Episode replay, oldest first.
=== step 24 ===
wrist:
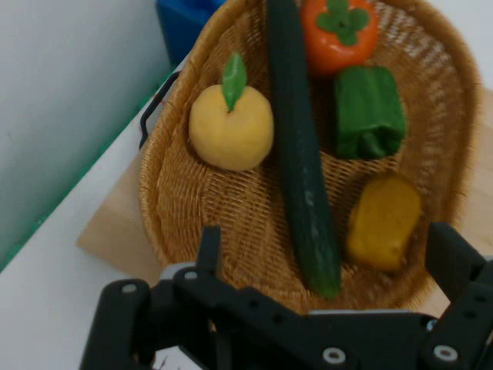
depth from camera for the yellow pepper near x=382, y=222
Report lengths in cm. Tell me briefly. It's 38.7 cm away.
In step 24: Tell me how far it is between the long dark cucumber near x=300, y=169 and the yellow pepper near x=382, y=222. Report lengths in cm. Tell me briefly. About 8.2 cm.
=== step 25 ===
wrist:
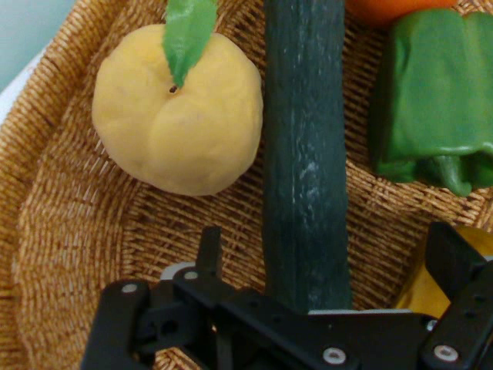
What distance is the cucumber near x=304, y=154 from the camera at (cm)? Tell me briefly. Somewhere near 19.7 cm.
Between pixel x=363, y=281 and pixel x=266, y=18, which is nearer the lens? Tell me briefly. Pixel x=266, y=18, by the look of it.
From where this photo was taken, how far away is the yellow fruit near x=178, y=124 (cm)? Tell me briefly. Depth: 19.5 cm.
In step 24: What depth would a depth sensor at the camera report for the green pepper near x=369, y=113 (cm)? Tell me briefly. Around 41.6 cm.
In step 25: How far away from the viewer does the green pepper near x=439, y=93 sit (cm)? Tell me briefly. Maybe 20.7 cm.
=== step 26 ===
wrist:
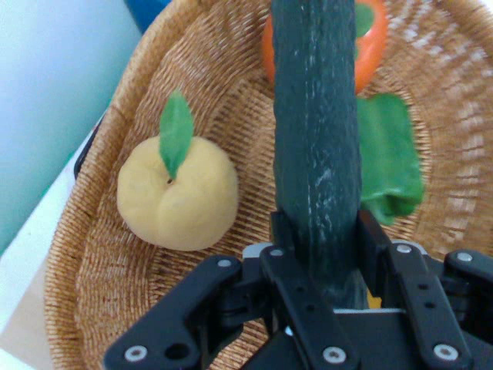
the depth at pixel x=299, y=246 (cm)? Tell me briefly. 16.8 cm from the camera.
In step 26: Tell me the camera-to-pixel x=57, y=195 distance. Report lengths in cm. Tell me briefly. It's roughly 39.4 cm from the lens.
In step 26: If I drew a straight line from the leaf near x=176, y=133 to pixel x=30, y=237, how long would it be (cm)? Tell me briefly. Best guess: 18.0 cm.
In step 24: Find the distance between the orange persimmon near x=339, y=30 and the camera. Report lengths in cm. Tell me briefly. It's roughly 45.0 cm from the lens.
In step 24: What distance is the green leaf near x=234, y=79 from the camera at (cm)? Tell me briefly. Roughly 41.7 cm.
